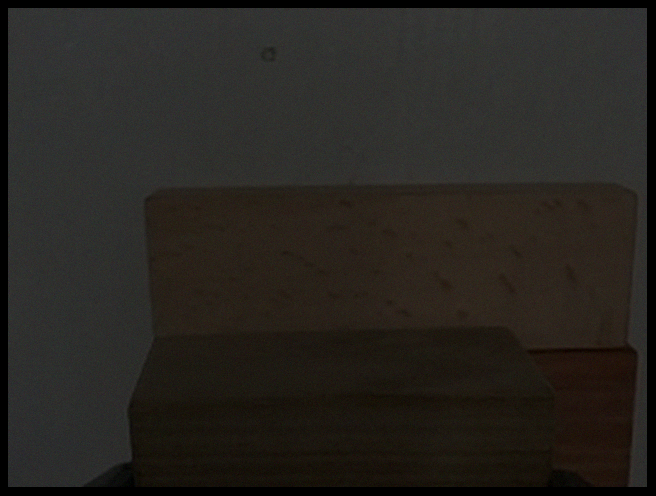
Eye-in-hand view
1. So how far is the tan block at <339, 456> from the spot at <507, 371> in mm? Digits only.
28
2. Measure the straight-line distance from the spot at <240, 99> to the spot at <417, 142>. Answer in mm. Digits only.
34
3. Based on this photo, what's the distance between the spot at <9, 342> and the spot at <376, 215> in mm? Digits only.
79
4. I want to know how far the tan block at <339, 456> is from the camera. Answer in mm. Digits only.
130
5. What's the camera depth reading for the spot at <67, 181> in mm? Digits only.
188
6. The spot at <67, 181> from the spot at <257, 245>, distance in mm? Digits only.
41
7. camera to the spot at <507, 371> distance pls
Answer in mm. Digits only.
139
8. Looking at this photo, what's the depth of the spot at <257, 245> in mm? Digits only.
175
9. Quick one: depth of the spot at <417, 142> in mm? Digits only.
186
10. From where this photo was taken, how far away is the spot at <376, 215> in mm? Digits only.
174
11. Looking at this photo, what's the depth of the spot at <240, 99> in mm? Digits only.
185
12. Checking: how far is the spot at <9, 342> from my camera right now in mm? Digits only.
194
